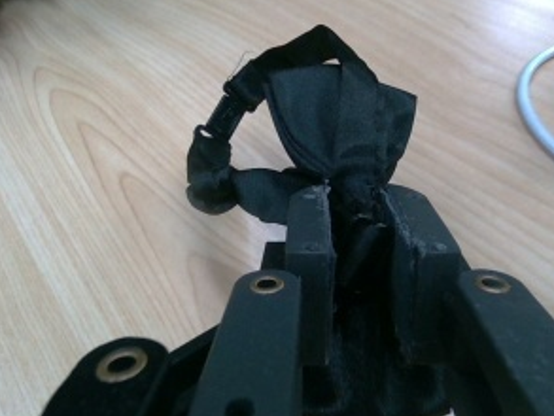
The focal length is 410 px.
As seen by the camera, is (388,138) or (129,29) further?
(129,29)

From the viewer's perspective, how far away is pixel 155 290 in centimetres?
15.6

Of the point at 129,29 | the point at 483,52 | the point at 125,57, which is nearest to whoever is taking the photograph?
the point at 483,52

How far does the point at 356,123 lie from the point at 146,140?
128 millimetres

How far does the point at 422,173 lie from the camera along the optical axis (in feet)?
0.572

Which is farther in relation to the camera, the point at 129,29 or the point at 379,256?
the point at 129,29

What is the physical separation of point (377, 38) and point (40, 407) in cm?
23.8

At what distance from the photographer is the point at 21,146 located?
213mm

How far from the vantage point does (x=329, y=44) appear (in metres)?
0.143

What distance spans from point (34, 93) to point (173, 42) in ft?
0.269

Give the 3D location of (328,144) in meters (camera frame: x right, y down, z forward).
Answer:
(0.014, -0.018, 0.113)

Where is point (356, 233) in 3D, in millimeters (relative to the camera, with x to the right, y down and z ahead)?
(18, 6, 92)

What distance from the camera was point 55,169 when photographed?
0.659 ft

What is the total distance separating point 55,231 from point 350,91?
0.134 m

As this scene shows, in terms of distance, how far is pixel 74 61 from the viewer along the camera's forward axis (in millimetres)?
259

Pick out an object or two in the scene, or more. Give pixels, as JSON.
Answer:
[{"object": "black bow tie", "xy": [339, 116]}]

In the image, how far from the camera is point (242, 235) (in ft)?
0.544

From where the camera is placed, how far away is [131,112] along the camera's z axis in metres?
0.222
